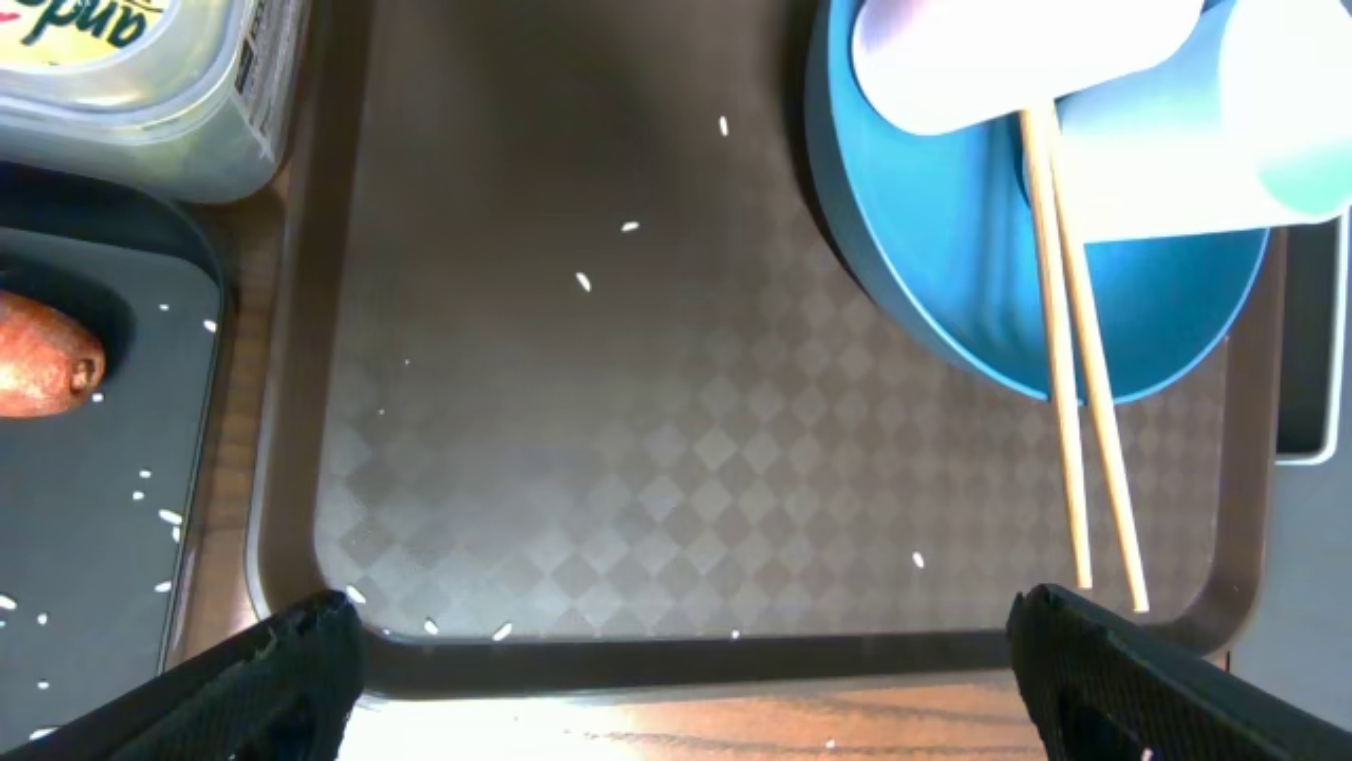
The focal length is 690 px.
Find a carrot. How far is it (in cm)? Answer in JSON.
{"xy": [49, 347], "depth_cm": 15.4}
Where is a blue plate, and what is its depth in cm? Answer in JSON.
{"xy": [922, 193], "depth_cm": 26.4}
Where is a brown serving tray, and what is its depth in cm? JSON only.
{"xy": [622, 447], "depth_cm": 22.4}
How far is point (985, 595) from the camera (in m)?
0.274
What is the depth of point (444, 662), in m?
0.200
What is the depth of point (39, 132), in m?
0.107
